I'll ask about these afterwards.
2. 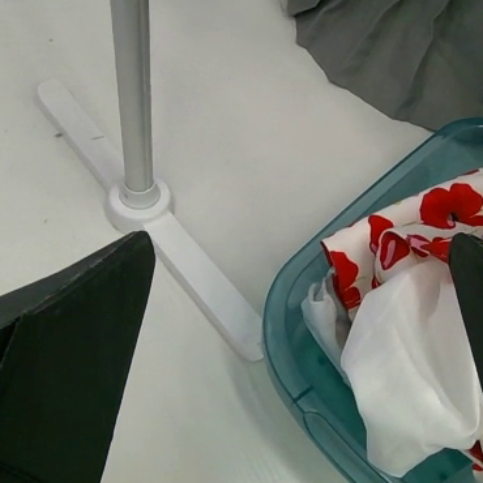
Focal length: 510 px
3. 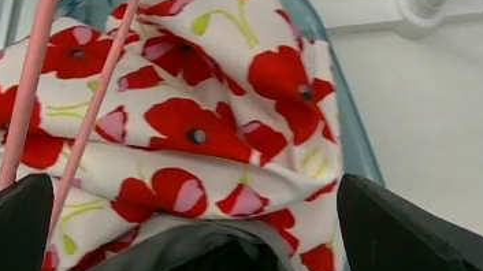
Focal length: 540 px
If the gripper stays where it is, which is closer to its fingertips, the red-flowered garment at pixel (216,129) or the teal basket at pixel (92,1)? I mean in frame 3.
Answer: red-flowered garment
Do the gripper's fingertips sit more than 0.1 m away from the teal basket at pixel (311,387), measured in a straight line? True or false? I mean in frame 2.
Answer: True.
